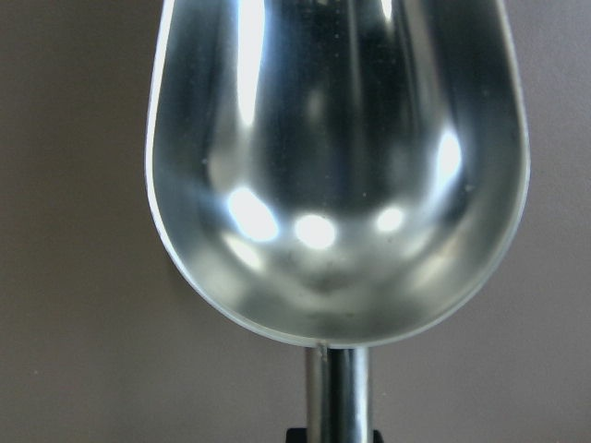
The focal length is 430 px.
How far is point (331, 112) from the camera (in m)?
0.125
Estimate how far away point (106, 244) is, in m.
0.165
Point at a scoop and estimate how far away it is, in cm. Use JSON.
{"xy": [337, 154], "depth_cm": 12.5}
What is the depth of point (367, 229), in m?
0.127
